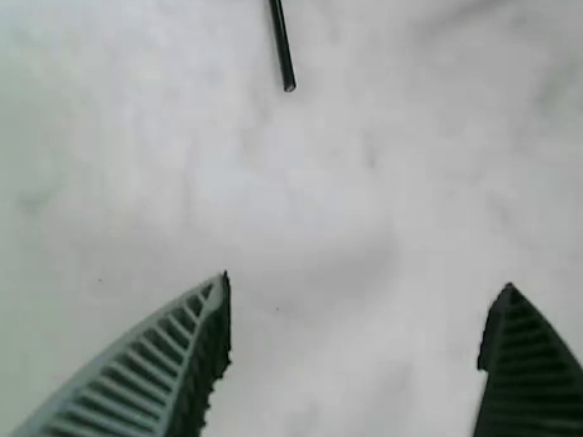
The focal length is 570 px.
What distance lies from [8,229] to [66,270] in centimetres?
2.5

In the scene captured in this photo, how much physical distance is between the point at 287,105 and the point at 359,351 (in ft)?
0.237

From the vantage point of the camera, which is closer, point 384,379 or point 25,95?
point 384,379

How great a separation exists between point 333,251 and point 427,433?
2.08 inches

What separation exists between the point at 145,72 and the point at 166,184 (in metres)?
0.036

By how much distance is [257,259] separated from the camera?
0.543 feet

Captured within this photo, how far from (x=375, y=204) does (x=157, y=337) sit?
0.260 ft

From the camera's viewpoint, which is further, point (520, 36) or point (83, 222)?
point (83, 222)

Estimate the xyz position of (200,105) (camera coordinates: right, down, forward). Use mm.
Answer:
(-28, -34, 171)

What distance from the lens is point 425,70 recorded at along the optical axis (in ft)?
0.522

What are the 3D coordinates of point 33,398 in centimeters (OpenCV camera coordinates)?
(-8.0, 5.6, 17.8)

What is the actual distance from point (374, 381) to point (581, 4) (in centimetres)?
11.4

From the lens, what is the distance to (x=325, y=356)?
0.527ft

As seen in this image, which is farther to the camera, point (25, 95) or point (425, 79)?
point (25, 95)

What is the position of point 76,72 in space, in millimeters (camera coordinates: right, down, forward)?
(-69, -47, 180)

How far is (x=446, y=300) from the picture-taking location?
155 mm

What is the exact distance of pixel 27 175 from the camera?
182 millimetres

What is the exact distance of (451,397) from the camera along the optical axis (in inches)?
6.06

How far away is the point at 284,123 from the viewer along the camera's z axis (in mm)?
166

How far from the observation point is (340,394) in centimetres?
15.9

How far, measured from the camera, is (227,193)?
0.552 feet
